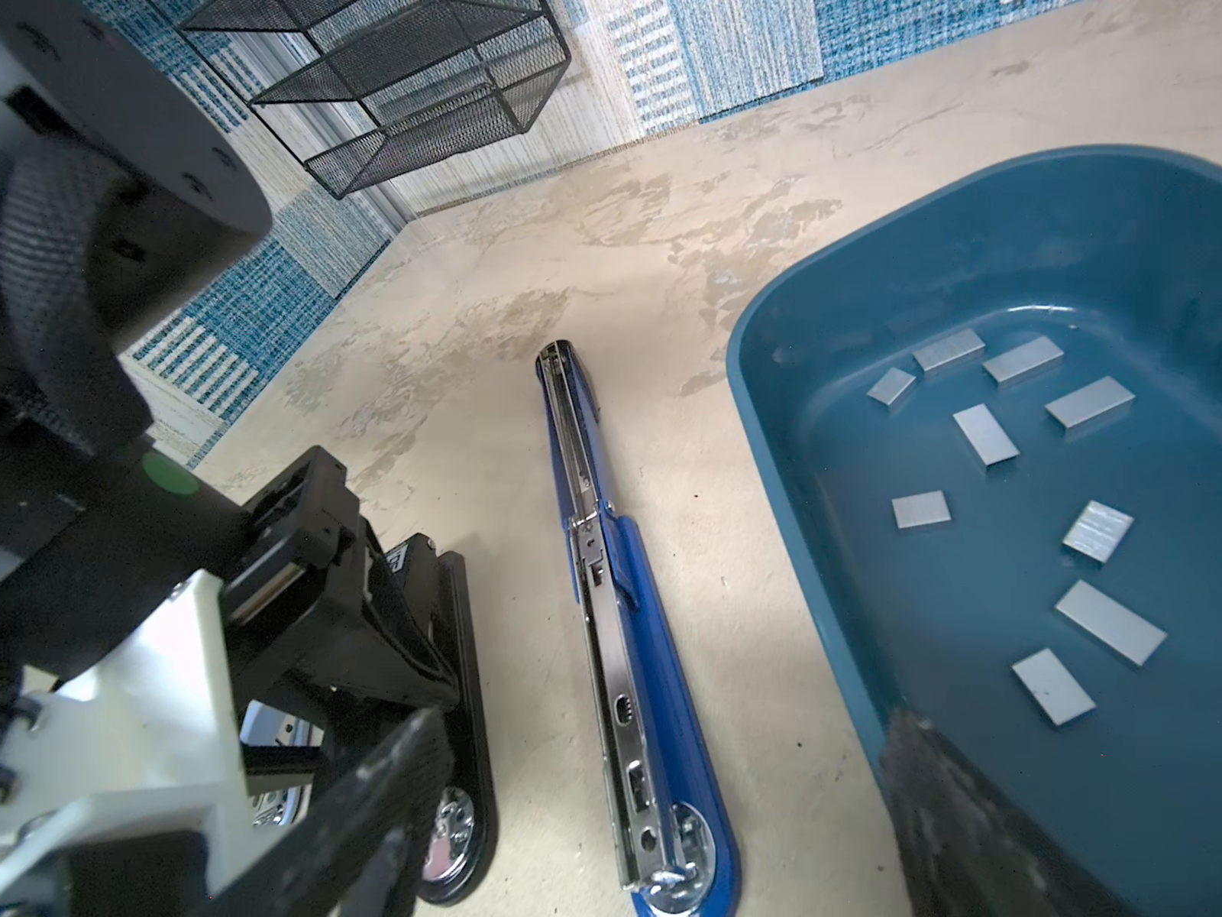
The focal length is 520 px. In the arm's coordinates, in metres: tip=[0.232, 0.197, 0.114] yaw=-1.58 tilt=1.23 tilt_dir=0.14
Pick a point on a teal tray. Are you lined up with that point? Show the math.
Teal tray: pixel (1129, 231)
Going straight down, the gripper lands at: (790, 833)
Gap right in the picture ≈ 0.166 m
Gap up in the picture ≈ 0.155 m
Picture right, in the arm's axes = (cos(yaw), sin(yaw)) = (cos(-1.58), sin(-1.58)) = (-0.009, -1.000)
Picture up, in the arm's axes = (-sin(yaw), cos(yaw)) = (1.000, -0.009)
Move = gap right × picture right + gap up × picture up = 0.166 × (-0.009, -1.000) + 0.155 × (1.000, -0.009) = (0.154, -0.167) m
Goal = tip + move = (0.232, 0.197) + (0.154, -0.167) = (0.386, 0.030) m
Length of the move = √(0.154² + (-0.167)²) = 0.227 m
Lined up (within 0.02 m)? 0.227 ≥ 0.02, so no
